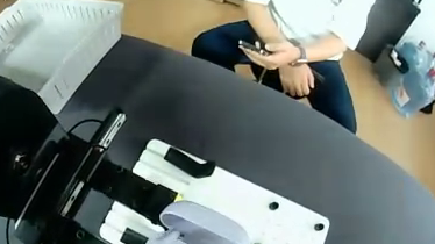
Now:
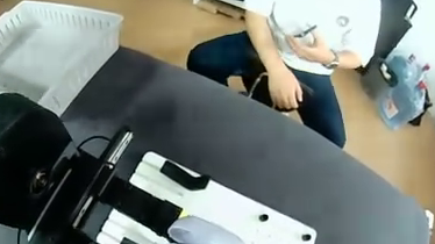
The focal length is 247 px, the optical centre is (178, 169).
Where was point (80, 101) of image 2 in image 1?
[83, 91]
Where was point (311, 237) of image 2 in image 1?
[323, 227]
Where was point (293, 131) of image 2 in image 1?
[303, 117]
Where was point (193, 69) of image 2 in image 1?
[198, 55]
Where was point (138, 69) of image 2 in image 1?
[142, 57]
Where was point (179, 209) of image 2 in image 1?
[174, 194]
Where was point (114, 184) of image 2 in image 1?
[105, 168]
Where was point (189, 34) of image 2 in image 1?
[194, 23]
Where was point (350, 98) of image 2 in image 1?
[361, 85]
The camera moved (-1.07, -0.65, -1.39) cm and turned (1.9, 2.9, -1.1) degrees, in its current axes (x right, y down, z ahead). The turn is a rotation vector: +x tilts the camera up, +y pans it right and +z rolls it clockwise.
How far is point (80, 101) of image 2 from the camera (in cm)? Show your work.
In image 1: (83, 91)
Lens distortion: too large to triangulate
Depth ~ 41.0 cm
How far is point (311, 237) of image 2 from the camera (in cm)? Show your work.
In image 1: (323, 227)
Lens distortion: too large to triangulate
Depth ~ 32.9 cm
